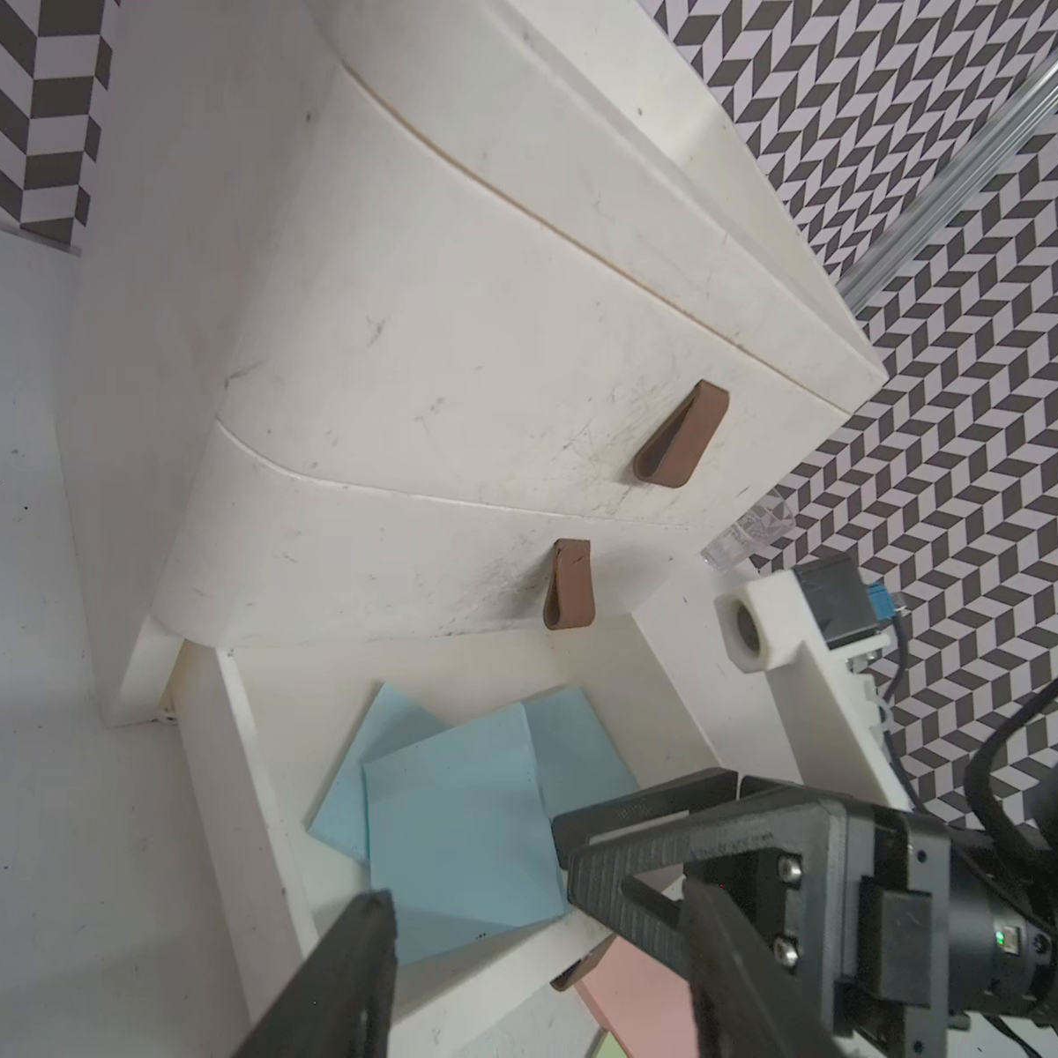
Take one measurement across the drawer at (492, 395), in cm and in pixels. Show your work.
Actual span ≈ 7.7 cm
Opposite edges: (427, 495), (588, 251)
Span in pixels = √((588 - 427)² + (495 - 251)²) = 292 px
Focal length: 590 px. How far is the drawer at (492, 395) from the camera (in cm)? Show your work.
Distance from the camera = focal length · actual span / span in pixels = 590 · 7.7 / 292 = 15.6 cm
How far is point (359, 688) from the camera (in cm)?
30.7
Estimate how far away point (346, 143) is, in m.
0.105
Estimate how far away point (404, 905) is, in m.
0.250
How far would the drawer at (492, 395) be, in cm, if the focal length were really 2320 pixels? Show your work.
Distance from the camera = focal length · actual span / span in pixels = 2320 · 7.7 / 292 = 61.2 cm
